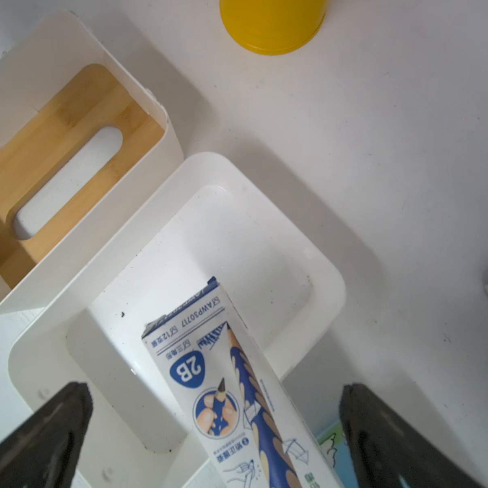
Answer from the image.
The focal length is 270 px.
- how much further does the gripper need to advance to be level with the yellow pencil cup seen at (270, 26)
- Still 19.0cm.
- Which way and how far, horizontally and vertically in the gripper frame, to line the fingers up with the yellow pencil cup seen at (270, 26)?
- The gripper should go 4.4cm right and 13.2cm up.
